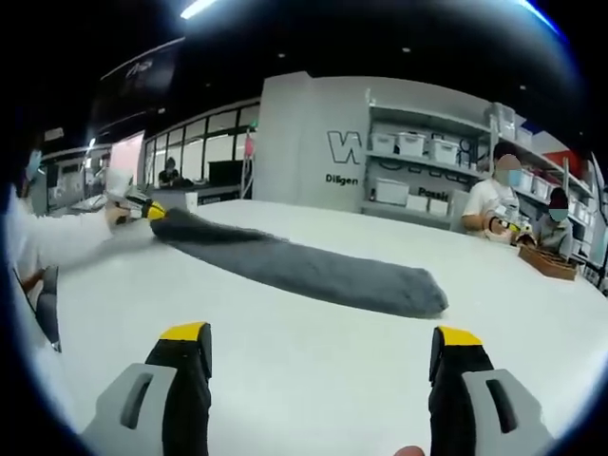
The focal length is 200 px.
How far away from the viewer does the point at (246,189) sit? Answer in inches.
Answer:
The camera is 112.9 inches from the point at (246,189).
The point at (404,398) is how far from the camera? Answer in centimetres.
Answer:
It's 12.8 centimetres away.
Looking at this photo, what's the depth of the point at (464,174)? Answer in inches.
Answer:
Roughly 81.4 inches.
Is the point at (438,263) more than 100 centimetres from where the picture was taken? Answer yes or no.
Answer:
no
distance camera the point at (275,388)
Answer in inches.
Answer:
5.6 inches, roughly.
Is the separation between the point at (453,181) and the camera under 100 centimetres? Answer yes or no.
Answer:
no
